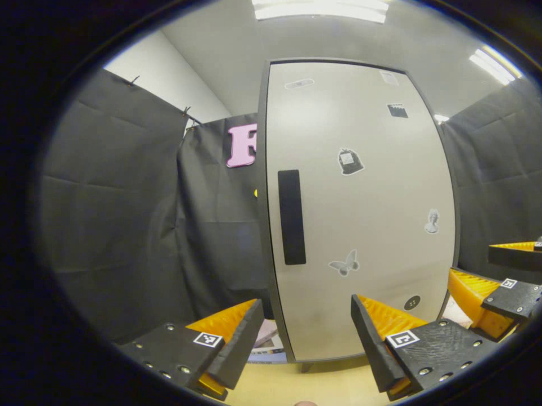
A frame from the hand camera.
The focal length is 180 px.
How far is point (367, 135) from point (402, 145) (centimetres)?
7.7
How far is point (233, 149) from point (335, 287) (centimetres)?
107.9
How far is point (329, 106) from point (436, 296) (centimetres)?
54.1
